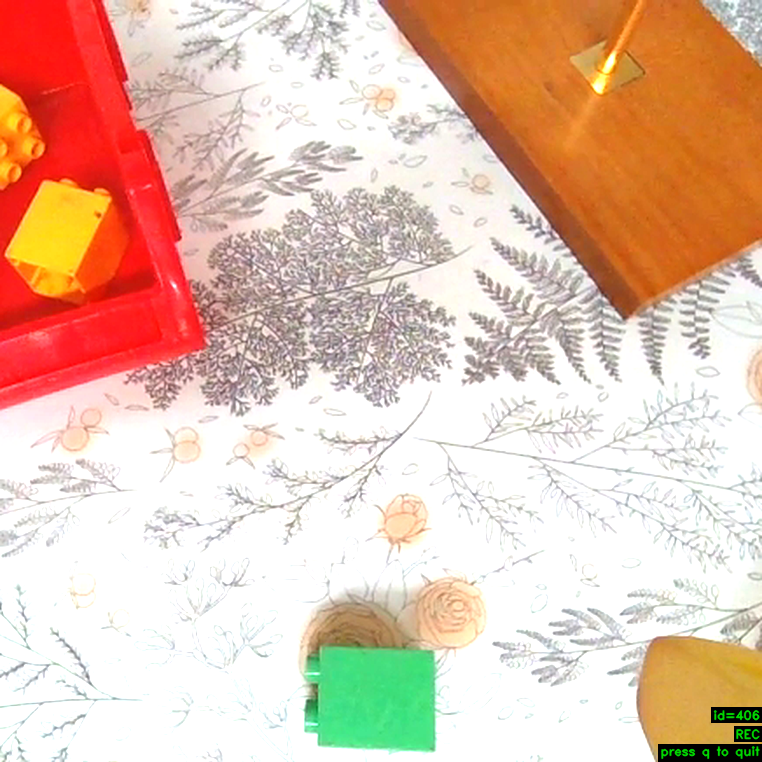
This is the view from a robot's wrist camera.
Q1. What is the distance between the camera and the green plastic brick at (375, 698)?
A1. 22.4 centimetres

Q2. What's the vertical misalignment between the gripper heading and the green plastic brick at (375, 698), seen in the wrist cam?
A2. down by 10.6 centimetres

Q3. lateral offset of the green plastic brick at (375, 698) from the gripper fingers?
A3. right by 2.6 centimetres

